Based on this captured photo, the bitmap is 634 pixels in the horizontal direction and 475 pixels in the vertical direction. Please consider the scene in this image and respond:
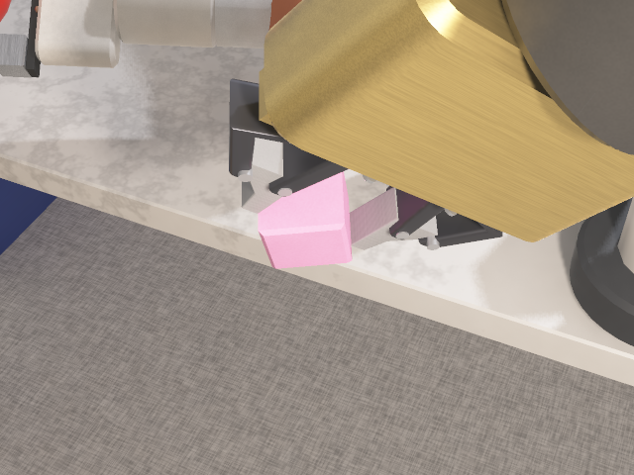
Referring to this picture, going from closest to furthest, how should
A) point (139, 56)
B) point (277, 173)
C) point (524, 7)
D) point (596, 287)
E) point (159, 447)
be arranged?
point (524, 7)
point (277, 173)
point (596, 287)
point (139, 56)
point (159, 447)

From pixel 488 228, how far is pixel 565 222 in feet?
0.11

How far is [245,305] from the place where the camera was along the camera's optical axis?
5.981ft

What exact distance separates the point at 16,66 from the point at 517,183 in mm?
477

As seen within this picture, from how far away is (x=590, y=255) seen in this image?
1.957 feet

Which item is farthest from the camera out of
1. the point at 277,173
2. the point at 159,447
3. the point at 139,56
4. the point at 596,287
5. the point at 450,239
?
the point at 159,447

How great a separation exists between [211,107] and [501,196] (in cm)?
55.0

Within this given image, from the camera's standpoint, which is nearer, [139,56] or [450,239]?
[450,239]

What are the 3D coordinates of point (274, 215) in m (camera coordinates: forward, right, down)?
(0.293, -0.014, -0.007)

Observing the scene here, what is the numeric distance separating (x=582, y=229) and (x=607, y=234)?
0.055 ft

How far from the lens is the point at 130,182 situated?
2.333 feet

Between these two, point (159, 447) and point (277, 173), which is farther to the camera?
point (159, 447)

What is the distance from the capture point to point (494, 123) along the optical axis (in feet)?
0.74

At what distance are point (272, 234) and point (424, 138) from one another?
0.08m

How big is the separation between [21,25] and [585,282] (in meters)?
0.60

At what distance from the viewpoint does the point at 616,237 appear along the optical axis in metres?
0.61

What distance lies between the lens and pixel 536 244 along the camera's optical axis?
654 millimetres

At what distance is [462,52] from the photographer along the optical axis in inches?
7.91

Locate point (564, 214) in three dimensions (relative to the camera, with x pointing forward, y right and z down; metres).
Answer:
(0.272, 0.076, -0.007)

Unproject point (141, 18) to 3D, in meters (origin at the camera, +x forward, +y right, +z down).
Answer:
(0.630, -0.125, -0.156)

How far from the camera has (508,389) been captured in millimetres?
1664

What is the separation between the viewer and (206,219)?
679 millimetres

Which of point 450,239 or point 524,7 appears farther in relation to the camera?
point 450,239
